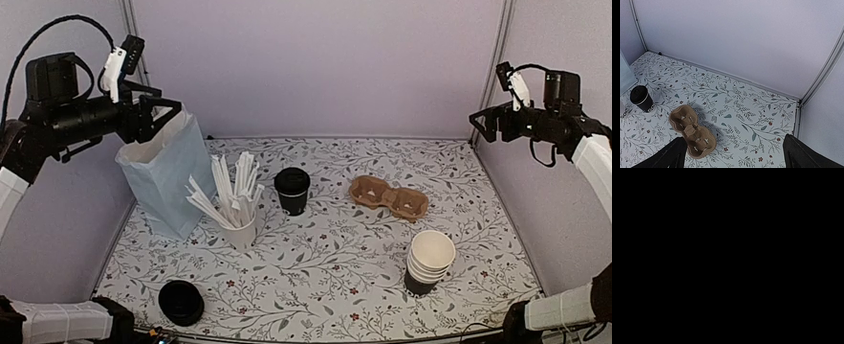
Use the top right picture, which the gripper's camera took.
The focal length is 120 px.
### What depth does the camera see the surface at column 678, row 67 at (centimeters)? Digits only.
64.8

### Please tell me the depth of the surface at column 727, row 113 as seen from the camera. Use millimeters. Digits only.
472

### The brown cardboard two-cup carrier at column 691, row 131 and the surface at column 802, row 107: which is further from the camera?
surface at column 802, row 107

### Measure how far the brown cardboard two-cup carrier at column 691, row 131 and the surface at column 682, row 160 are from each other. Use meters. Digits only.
0.310

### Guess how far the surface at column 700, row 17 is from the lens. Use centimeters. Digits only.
46.5

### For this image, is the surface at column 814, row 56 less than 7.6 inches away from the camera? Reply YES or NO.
NO

